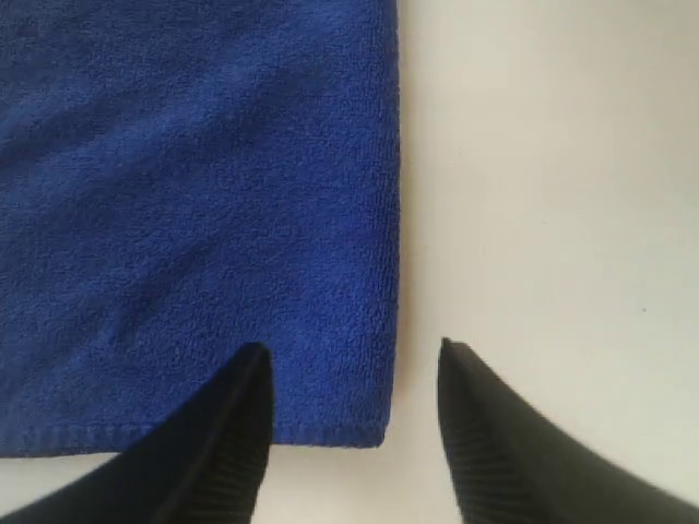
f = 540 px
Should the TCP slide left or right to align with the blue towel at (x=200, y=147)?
left
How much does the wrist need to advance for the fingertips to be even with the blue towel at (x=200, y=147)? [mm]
71
